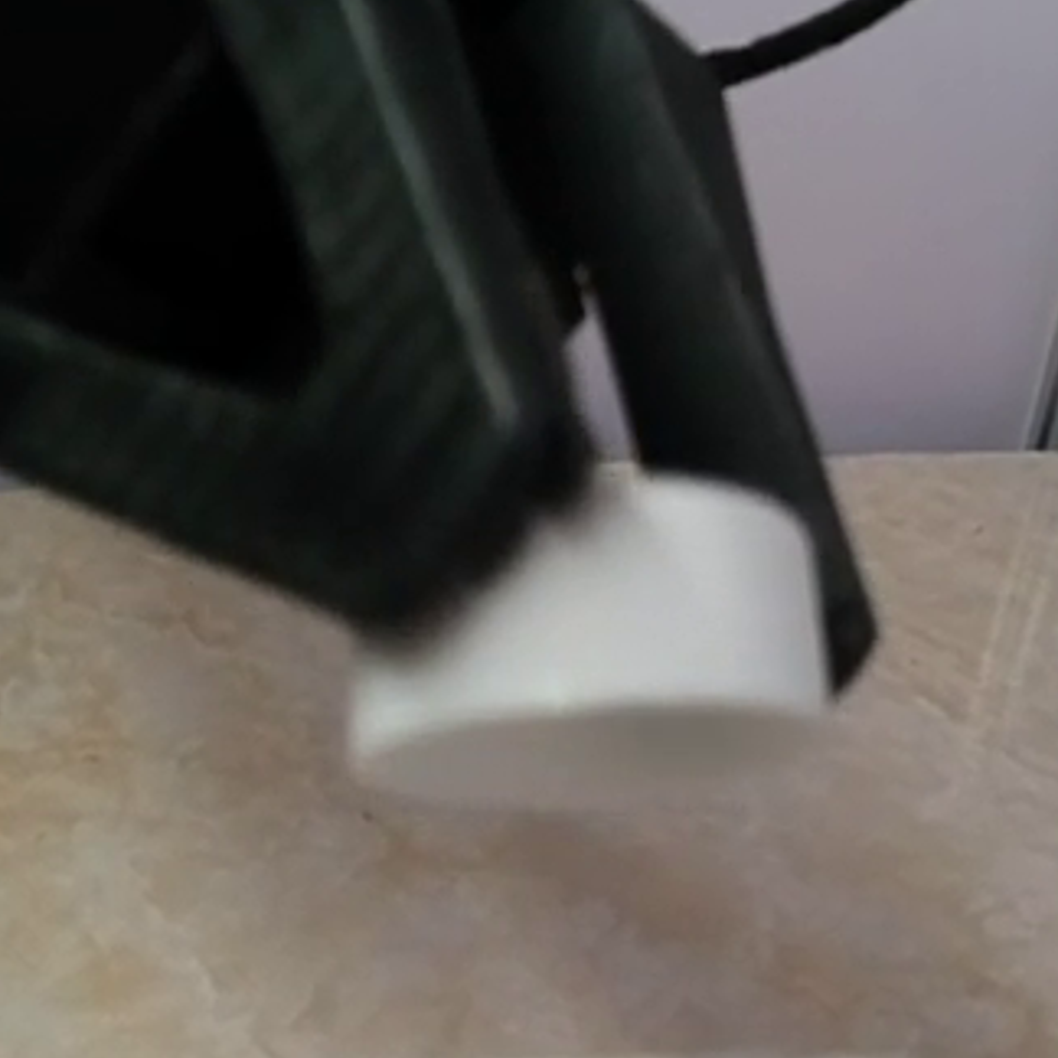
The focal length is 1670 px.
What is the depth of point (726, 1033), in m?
0.45
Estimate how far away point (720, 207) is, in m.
0.13
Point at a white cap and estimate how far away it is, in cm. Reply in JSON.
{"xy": [641, 657], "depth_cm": 8.5}
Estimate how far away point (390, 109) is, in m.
0.09
